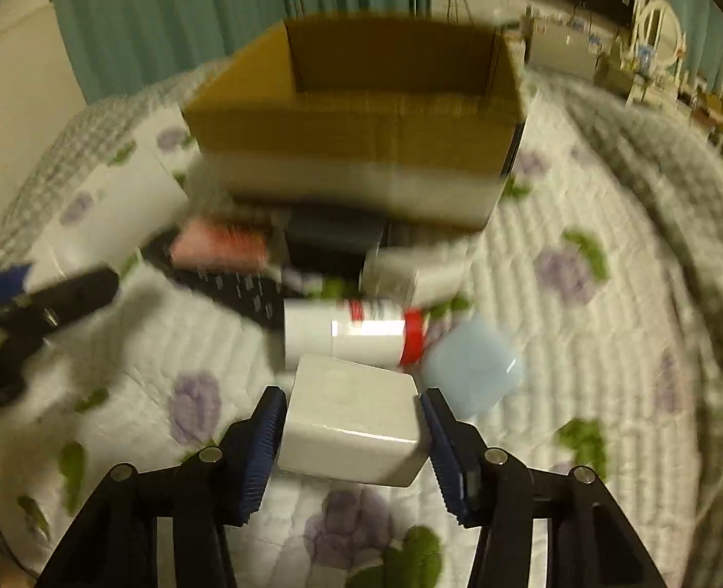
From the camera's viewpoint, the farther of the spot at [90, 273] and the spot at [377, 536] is the spot at [377, 536].
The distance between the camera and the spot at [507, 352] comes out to 6.5 in.
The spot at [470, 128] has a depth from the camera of 5.5 in.
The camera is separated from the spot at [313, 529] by 4.7 in.
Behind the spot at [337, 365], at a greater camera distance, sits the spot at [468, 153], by 1.2 in.
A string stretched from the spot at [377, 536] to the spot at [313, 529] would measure 1.2 in.
